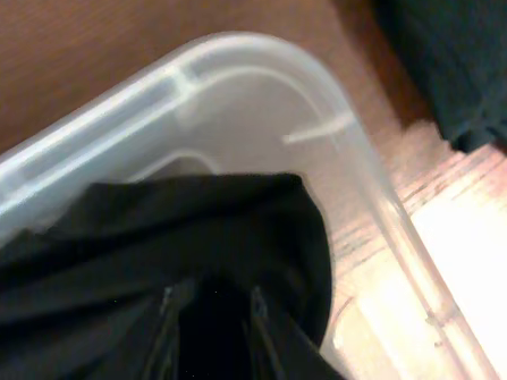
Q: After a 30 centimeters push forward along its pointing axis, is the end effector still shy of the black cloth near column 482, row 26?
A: no
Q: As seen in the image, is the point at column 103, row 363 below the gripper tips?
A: yes
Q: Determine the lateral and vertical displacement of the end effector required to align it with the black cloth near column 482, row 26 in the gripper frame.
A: right by 15.3 centimeters, up by 5.8 centimeters
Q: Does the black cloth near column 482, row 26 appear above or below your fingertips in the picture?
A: above
